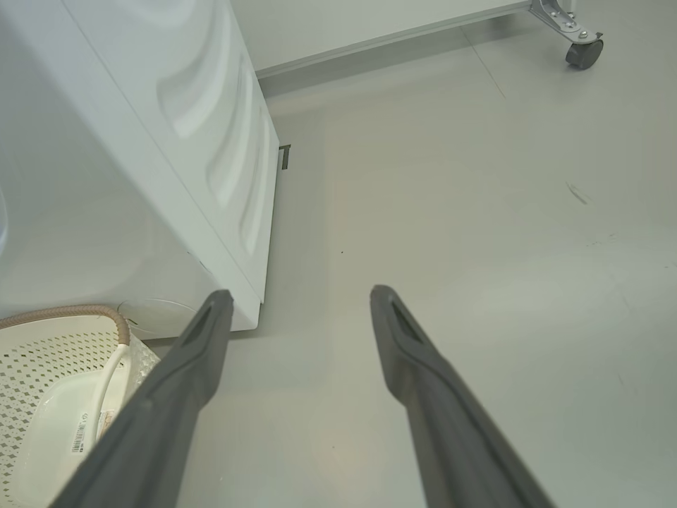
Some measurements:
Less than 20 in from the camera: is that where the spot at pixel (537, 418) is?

Yes.

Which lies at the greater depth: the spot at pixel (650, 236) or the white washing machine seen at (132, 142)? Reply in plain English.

That's the spot at pixel (650, 236).

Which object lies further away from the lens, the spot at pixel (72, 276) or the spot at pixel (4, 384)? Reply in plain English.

The spot at pixel (4, 384) is further away.

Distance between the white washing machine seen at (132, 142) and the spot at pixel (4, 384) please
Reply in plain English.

17.2 in

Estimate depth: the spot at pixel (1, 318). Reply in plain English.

15.5 in from the camera.

